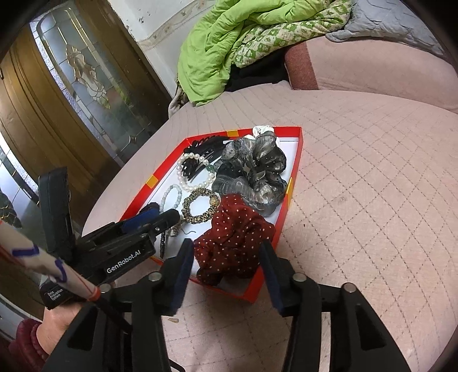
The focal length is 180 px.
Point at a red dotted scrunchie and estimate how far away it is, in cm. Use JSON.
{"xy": [235, 240], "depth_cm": 15.8}
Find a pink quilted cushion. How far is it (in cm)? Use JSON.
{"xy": [372, 200], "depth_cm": 15.8}
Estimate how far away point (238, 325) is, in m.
0.135
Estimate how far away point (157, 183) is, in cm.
34.5
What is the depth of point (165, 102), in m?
1.047
